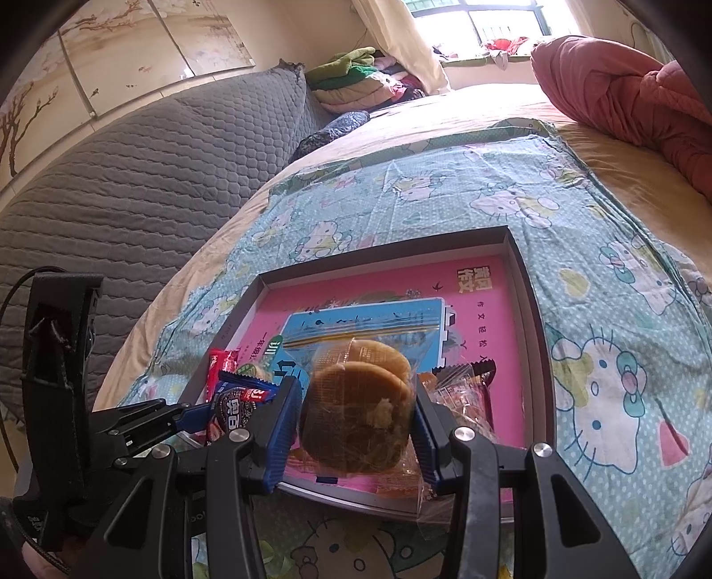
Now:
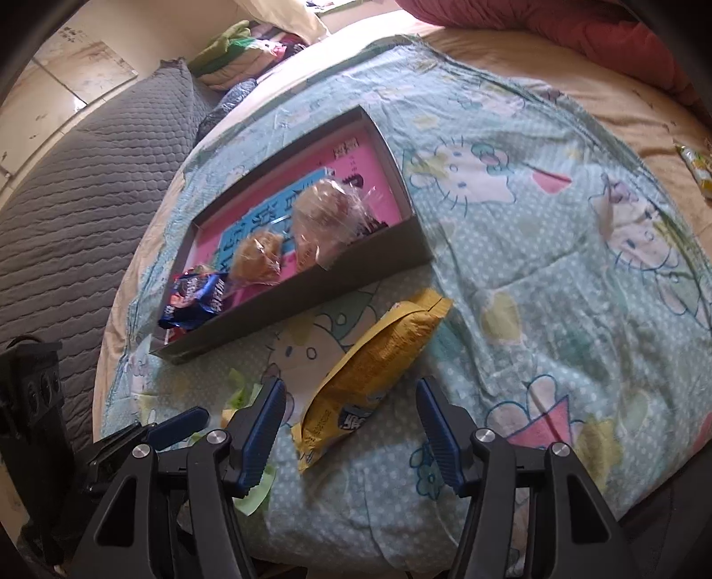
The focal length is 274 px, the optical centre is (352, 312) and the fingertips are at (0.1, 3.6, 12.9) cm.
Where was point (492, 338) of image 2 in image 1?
out of view
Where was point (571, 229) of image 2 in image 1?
[658, 521]
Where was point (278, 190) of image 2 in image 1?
[374, 297]
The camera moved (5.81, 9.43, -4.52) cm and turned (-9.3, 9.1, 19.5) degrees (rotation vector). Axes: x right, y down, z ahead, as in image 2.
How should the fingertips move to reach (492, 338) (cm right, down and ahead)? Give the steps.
Match in image 1: out of view, so can't triangulate
Depth by eye ~ 12.2 cm
Right of the camera ~ 6.9 cm
Down from the camera ~ 1.3 cm
From the fingertips = (right, down, depth) - fingertips = (6.9, 1.3, 12.2) - (0.1, 3.6, 12.9) = (6.8, -2.3, -0.7) cm
If I closed now, would that point be between the fingertips? no
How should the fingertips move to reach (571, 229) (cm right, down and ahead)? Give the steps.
Match in image 1: (658, 521)
Lens distortion: too large to triangulate
Depth by eye ~ 12.0 cm
Right of the camera ~ 13.2 cm
Down from the camera ~ -5.0 cm
From the fingertips = (right, down, depth) - fingertips = (13.2, -5.0, 12.0) - (0.1, 3.6, 12.9) = (13.1, -8.6, -0.9) cm
If I closed now, would that point be between the fingertips? no
